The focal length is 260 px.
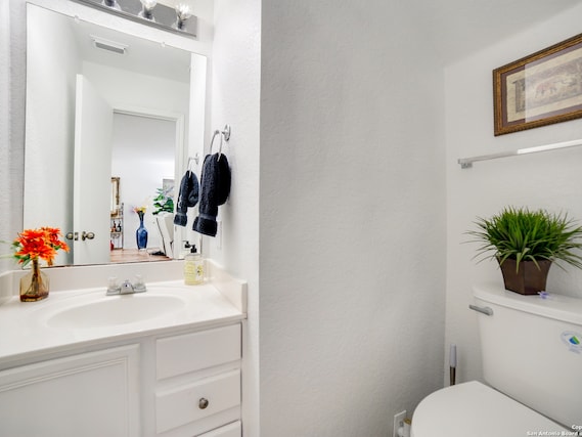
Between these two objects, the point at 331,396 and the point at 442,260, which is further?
the point at 442,260

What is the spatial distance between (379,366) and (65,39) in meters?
2.02

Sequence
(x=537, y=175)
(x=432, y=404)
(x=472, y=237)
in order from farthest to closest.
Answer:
1. (x=472, y=237)
2. (x=537, y=175)
3. (x=432, y=404)

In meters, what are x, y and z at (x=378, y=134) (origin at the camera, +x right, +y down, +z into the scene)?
(0.38, -0.36, 1.14)

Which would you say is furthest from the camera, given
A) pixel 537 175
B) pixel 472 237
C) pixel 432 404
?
pixel 472 237

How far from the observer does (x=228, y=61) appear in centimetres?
118

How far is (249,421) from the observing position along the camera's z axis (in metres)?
0.93

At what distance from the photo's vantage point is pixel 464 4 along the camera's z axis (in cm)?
112

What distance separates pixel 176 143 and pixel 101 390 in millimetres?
1135

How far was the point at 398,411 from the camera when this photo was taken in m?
1.20

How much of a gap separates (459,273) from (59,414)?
64.5 inches

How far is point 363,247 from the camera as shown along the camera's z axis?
1.10 meters

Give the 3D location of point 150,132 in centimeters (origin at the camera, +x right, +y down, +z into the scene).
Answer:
(-74, -45, 139)

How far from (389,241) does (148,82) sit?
1.45 metres

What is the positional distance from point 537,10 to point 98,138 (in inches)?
77.4

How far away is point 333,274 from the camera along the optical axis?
3.34ft

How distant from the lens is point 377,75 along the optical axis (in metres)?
1.14

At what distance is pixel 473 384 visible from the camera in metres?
1.02

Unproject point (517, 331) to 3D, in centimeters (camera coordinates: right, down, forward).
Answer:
(80, 40, 95)

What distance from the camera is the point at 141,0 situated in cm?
129

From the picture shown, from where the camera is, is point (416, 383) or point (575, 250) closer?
point (575, 250)

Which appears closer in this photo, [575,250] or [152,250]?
[575,250]

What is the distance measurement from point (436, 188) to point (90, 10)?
187cm
